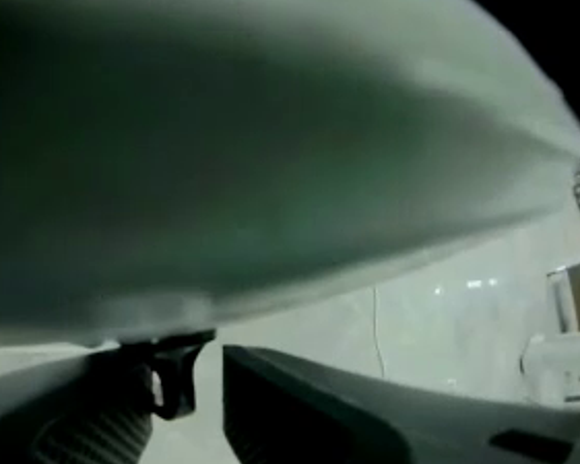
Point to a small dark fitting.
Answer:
[170, 376]

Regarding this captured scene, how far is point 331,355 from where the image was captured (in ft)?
2.705

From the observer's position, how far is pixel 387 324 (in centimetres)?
97.4

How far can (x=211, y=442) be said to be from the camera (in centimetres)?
59.0

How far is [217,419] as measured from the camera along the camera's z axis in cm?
61.3

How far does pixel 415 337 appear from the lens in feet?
3.403

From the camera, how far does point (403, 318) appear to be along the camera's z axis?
3.367 ft

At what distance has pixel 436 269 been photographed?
122.7 centimetres

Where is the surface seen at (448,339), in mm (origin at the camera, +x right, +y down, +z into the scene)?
(593, 393, 1143)

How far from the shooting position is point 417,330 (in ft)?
3.449
